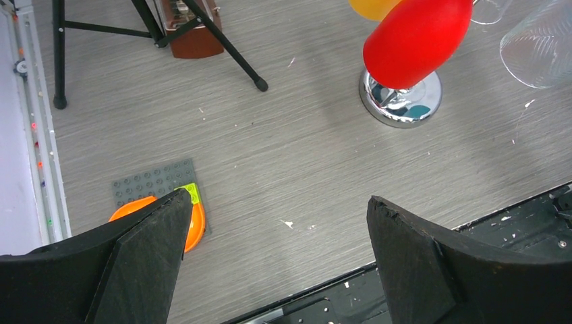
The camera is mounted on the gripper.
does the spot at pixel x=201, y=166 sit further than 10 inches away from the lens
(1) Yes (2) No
1
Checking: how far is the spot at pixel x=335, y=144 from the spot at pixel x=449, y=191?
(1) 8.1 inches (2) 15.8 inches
1
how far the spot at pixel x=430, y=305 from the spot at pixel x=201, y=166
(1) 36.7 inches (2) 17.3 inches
2
